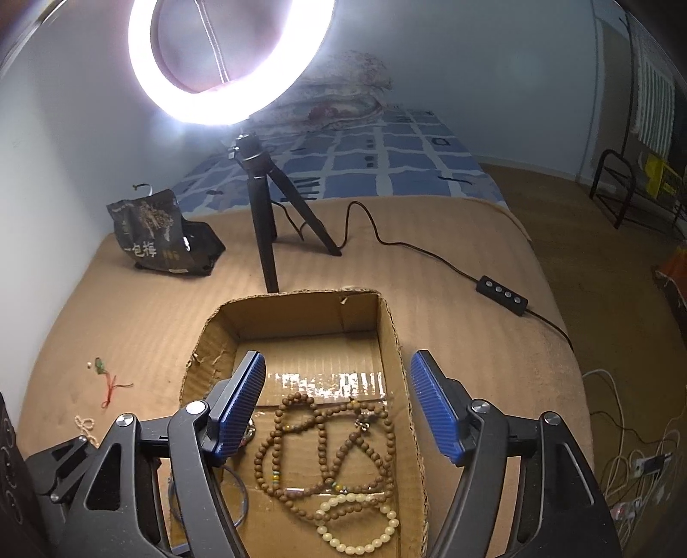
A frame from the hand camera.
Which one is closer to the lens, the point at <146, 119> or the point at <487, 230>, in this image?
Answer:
The point at <487, 230>
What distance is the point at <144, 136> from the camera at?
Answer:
59.5 cm
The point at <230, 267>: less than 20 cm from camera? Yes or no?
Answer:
No
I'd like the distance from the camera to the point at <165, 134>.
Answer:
68.7 cm
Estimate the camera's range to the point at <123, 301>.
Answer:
36.5 cm
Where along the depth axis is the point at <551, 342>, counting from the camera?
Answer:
22.7 cm
